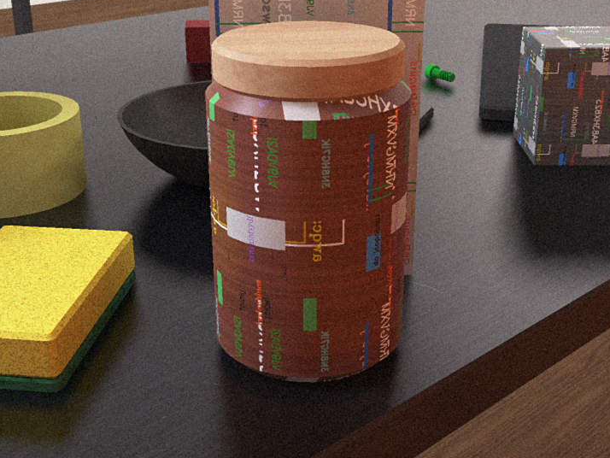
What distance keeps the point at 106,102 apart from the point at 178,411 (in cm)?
44.3

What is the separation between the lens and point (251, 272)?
1.143 feet

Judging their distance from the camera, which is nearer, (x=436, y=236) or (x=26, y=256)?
(x=26, y=256)

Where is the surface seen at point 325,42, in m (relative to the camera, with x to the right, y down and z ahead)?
(0.008, -0.069, 0.340)

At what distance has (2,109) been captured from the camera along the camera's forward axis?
1.914 ft

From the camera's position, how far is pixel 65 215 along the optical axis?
1.725 ft

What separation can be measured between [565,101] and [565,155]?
0.120ft

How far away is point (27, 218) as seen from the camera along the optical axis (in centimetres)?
52.3

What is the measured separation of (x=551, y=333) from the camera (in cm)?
41.9

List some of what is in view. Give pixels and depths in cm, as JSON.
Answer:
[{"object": "sponge", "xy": [43, 302], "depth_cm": 37.5}, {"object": "bolt", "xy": [437, 73], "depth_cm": 79.5}, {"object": "jar", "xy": [308, 196], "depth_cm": 32.9}, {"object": "cube", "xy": [197, 41], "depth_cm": 85.5}]

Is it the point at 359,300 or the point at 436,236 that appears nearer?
the point at 359,300

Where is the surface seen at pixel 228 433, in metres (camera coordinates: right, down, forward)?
(-0.028, 0.074, 0.337)

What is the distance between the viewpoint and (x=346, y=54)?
32.2 cm

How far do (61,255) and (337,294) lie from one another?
14.0cm

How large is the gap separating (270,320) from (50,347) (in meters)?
0.084

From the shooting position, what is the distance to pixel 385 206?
0.344 meters

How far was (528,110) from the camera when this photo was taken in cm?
61.3
